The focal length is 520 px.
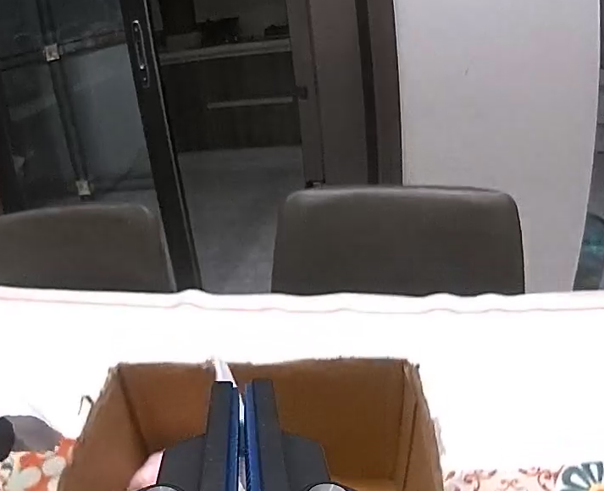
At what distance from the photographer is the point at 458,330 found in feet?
2.107

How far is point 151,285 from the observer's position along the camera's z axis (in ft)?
2.631

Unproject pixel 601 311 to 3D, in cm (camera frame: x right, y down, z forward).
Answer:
(41.8, 8.8, 63.7)

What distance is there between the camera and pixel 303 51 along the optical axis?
1608mm

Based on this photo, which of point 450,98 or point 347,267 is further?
point 450,98

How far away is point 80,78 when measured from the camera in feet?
5.224

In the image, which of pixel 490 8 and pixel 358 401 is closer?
pixel 358 401

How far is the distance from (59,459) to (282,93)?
3186 mm

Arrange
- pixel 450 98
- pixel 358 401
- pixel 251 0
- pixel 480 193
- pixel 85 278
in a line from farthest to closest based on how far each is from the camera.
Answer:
pixel 251 0, pixel 450 98, pixel 85 278, pixel 480 193, pixel 358 401

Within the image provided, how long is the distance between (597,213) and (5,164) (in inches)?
112.04

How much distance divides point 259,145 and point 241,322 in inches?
118.93

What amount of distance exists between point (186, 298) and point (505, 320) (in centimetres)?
45.0

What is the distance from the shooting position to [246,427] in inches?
4.19

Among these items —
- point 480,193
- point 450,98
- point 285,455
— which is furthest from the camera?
point 450,98

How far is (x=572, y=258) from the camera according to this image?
1561 mm

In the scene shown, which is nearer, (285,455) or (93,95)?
(285,455)

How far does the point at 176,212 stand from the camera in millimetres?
1765

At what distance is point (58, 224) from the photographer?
0.808 metres

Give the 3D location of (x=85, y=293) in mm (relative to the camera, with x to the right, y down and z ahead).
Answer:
(-344, 76, 783)

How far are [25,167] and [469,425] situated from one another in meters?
1.853

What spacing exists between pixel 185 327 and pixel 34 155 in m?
1.441

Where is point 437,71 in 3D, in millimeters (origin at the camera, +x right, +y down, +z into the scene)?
(379, -473, 1345)

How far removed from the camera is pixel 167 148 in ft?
5.425
